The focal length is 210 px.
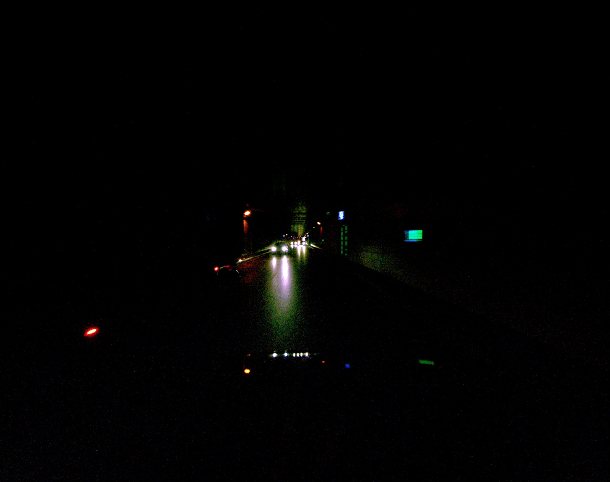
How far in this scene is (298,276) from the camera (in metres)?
10.0

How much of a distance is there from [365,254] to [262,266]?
734 cm

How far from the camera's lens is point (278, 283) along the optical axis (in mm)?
8613

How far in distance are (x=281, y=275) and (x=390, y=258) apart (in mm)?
5200

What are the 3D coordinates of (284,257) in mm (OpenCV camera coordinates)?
(-2176, 1422, 21050)

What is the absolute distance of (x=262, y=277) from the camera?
993 centimetres

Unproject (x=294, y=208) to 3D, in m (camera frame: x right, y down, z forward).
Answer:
(-1.05, -3.21, 19.82)

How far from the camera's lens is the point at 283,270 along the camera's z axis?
40.0ft

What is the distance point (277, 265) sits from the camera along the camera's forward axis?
14.6 metres

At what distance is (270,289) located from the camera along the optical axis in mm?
7500

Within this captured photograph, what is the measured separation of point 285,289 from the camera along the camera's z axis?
7.51 m

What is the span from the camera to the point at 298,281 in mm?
8764

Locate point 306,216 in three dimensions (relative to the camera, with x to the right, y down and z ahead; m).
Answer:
(0.08, -3.29, 26.64)

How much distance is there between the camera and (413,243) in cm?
559
